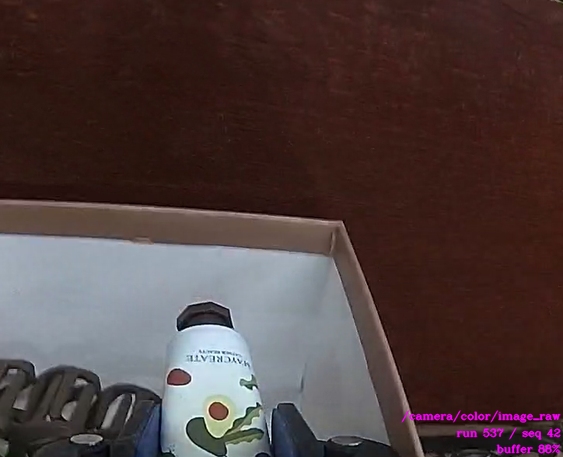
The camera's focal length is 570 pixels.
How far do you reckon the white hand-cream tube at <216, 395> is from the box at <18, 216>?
0.123 meters
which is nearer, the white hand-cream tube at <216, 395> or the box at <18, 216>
the white hand-cream tube
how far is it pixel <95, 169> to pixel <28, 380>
0.094 meters
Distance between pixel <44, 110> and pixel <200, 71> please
0.061 meters
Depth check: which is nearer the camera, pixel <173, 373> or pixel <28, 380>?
pixel <173, 373>
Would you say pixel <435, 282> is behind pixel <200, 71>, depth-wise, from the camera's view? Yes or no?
yes
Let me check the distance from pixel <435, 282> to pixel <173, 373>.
0.158 meters
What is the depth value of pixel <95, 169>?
0.217 meters
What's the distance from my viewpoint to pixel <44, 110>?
0.204 meters
